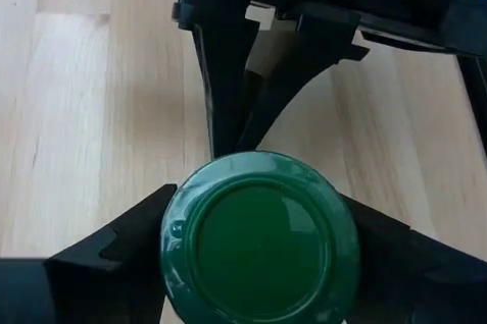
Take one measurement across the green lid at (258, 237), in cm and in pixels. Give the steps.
Actual span ≈ 4.3 cm
Edges: (160, 237), (357, 237)
Apparent span = 357 − 160 = 197 px
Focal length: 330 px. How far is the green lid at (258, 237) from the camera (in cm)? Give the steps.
Depth = focal length × actual span / apparent span = 330 × 4.3 / 197 = 7.2 cm
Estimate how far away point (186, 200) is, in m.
0.074
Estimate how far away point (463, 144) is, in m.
0.206
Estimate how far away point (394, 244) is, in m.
0.066
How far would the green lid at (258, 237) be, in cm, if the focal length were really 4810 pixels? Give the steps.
Depth = focal length × actual span / apparent span = 4810 × 4.3 / 197 = 105.0 cm
